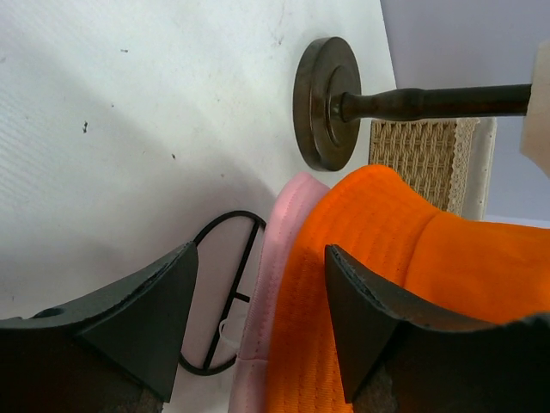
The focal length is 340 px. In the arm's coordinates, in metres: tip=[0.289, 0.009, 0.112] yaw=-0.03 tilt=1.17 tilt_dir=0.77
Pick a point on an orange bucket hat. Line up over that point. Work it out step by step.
Orange bucket hat: pixel (482, 270)
Spot straight below the gripper: (123, 223)
Error right in the image ~ 0.051 m
Error up in the image ~ -0.008 m
Image right, in the arm's axes = (cos(yaw), sin(yaw)) = (cos(-0.03), sin(-0.03)) = (1.000, -0.030)
Image up, in the arm's axes = (-sin(yaw), cos(yaw)) = (0.030, 1.000)
Move = error right * image right + error up * image up = 0.051 * (1.000, -0.030) + (-0.008) * (0.030, 1.000) = (0.051, -0.010) m
Target = tip + move = (0.289, 0.009) + (0.051, -0.010) = (0.340, -0.001) m
Distance to move = sqrt(0.051**2 + (-0.010)**2) = 0.052 m
Lined up before the move (within 0.02 m)? 0.052 >= 0.02, so no
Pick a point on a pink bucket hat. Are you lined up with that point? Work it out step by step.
Pink bucket hat: pixel (304, 191)
Spot straight below the gripper: (123, 223)
Error right in the image ~ 0.049 m
Error up in the image ~ 0.021 m
Image right, in the arm's axes = (cos(yaw), sin(yaw)) = (cos(-0.03), sin(-0.03)) = (1.000, -0.030)
Image up, in the arm's axes = (-sin(yaw), cos(yaw)) = (0.030, 1.000)
Move = error right * image right + error up * image up = 0.049 * (1.000, -0.030) + 0.021 * (0.030, 1.000) = (0.050, 0.020) m
Target = tip + move = (0.289, 0.009) + (0.050, 0.020) = (0.339, 0.029) m
Distance to move = sqrt(0.050**2 + 0.020**2) = 0.054 m
Lined up (within 0.02 m)? 0.054 >= 0.02, so no
